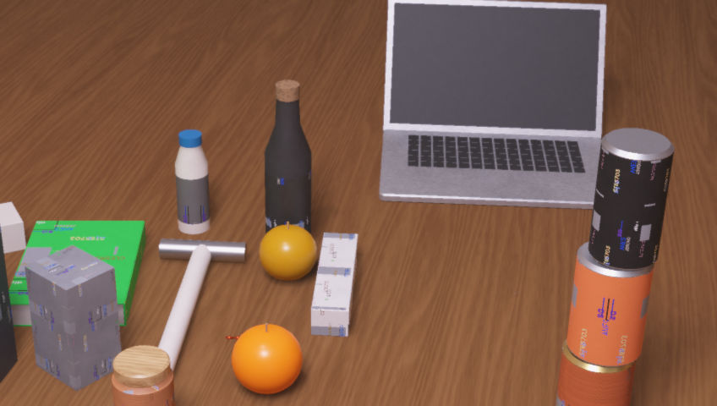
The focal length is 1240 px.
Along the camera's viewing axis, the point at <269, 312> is 1.50 metres out.
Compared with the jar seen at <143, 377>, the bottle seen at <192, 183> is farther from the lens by 0.43 metres.
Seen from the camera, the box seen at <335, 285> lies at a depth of 1.49 metres.
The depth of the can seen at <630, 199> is 1.13 metres.
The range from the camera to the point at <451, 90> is 1.95 metres.
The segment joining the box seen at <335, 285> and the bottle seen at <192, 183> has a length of 0.27 metres.
